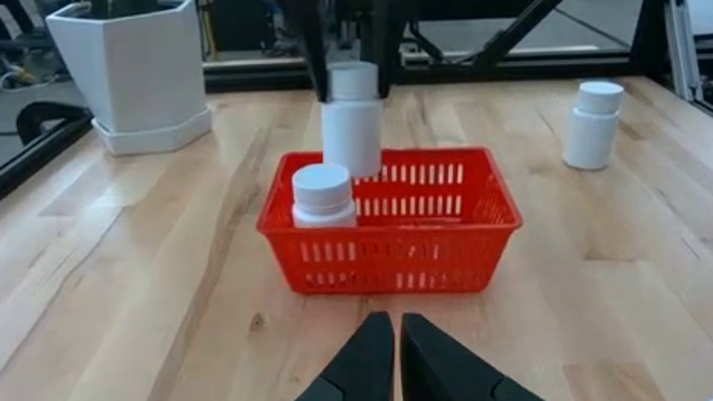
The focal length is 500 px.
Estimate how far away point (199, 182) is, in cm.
47.7
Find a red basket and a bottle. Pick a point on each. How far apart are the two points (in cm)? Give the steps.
Red basket: pixel (424, 245), depth ≈ 29.6 cm
Bottle: pixel (352, 107), depth ≈ 30.9 cm
Difference across the image ≈ 9.6 cm
Depth difference = 30.9 − 29.6 = 1.3 cm
Total distance = √(difference across the image² + depth difference²) = √(9.6² + 1.3²) = 9.7 cm
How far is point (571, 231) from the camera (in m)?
0.384
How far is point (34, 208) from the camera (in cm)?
44.8
